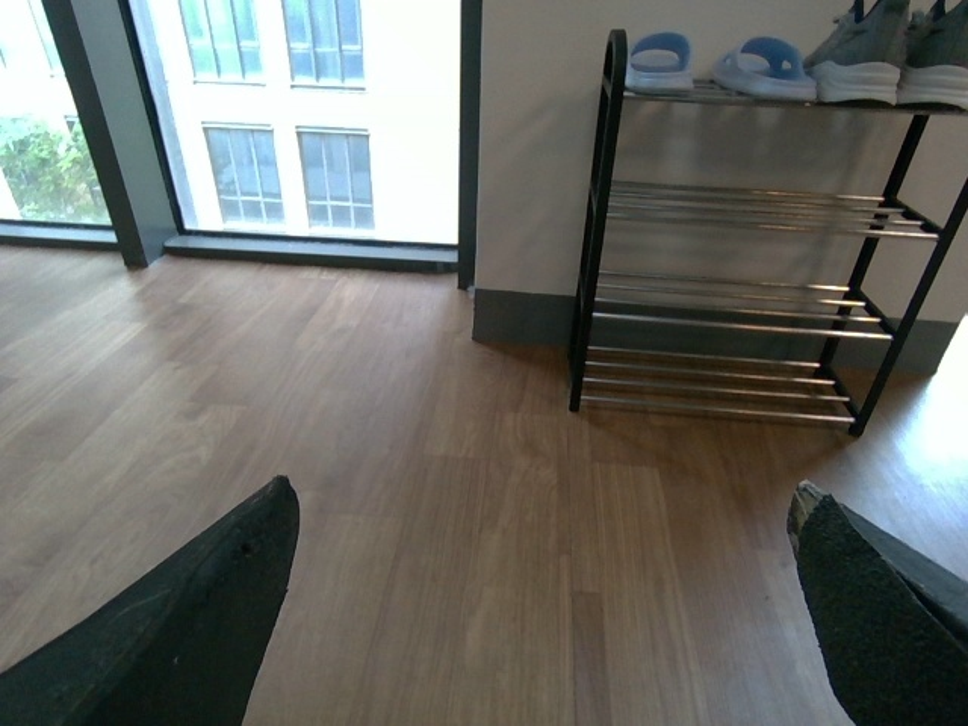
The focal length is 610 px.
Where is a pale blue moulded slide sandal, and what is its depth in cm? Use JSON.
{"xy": [764, 68], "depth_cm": 89.4}
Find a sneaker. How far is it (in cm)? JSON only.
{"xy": [855, 67], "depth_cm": 77.2}
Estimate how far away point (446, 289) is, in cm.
152.5
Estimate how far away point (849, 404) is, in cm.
111.0
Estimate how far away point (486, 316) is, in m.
1.290
